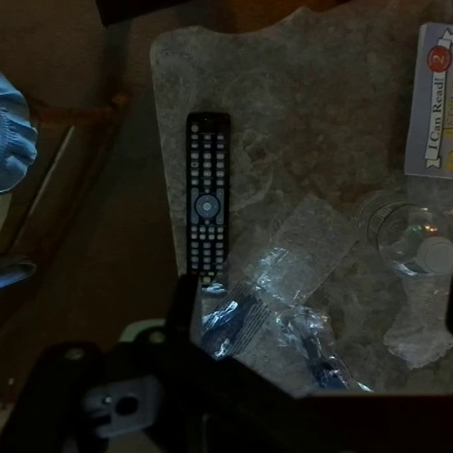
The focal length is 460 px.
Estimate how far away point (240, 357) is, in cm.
56.0
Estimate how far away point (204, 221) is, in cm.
52.0
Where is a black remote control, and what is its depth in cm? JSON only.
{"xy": [208, 124], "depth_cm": 50.2}
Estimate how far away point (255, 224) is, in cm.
54.6
